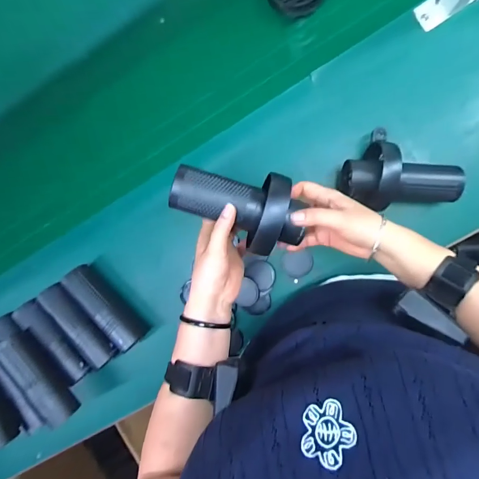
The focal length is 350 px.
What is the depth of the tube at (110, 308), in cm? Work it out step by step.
Edges: (72, 269), (137, 342)
Physical span ≈ 16.3 cm
Apparent span = √((137 - 72)² + (342 - 269)²) = 98 px
Distance from the camera = focal length · physical span / apparent span = 350 · 16.3 / 98 = 58.2 cm
